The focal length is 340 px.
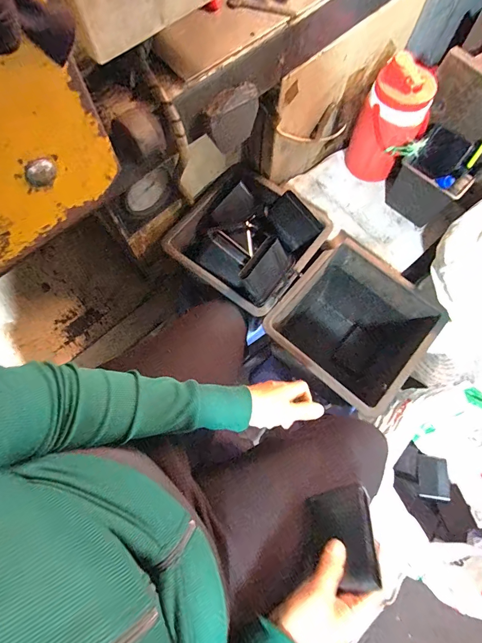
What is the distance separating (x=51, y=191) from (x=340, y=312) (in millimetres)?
714

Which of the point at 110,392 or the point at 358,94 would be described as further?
the point at 358,94

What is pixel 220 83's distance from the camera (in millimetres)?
457

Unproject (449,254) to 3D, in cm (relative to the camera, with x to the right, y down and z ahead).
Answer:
(38.8, -12.5, 63.6)

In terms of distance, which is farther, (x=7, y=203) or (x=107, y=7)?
(x=7, y=203)

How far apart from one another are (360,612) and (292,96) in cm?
124.2

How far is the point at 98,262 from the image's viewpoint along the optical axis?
81.1 cm

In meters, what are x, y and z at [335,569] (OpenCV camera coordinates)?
(0.099, 0.258, 0.355)

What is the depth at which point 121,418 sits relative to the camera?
375mm

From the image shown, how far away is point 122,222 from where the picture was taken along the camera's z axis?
0.620m

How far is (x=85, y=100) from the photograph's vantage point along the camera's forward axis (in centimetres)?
29.8

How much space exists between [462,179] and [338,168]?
25.9cm

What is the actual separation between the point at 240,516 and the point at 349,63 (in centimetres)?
78.2

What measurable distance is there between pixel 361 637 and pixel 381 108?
1.248 meters

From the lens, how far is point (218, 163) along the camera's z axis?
26.93 inches

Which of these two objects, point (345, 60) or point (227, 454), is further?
point (345, 60)

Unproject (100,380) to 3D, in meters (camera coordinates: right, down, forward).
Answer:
(-0.155, 0.066, 0.377)

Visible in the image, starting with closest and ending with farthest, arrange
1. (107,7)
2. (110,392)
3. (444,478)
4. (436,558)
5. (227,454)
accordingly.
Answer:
(107,7), (110,392), (227,454), (436,558), (444,478)

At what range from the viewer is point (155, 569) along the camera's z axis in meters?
0.300

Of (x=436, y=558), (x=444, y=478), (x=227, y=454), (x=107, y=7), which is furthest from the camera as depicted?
(x=444, y=478)

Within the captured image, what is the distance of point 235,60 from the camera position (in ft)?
1.452

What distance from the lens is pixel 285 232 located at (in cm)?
73.5

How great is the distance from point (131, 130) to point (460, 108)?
25.35 inches
